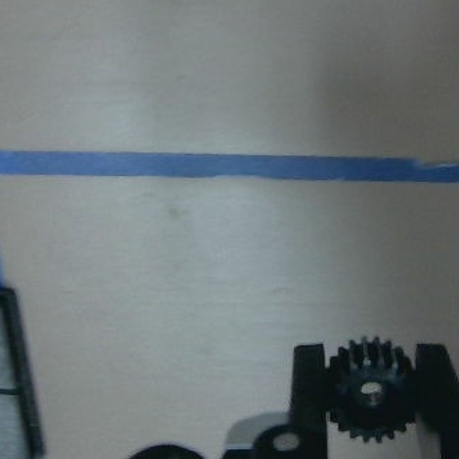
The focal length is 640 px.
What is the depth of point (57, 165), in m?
0.25
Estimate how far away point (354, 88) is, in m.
0.23
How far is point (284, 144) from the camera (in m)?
0.24
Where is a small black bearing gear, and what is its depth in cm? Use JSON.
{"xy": [369, 373], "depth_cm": 14.2}
